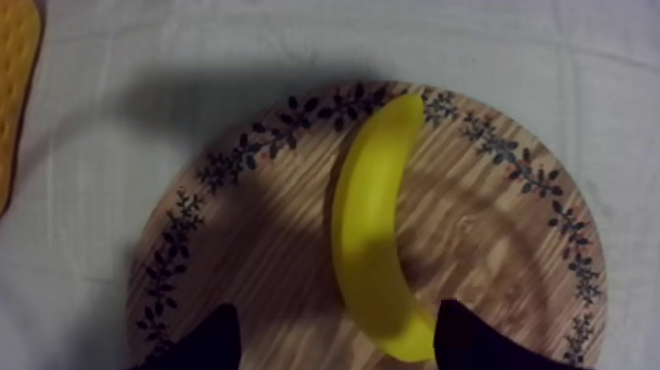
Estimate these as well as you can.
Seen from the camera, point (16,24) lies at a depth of 19.1 cm.
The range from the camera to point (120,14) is 22.9 cm.
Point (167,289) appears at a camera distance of 23.0 cm.
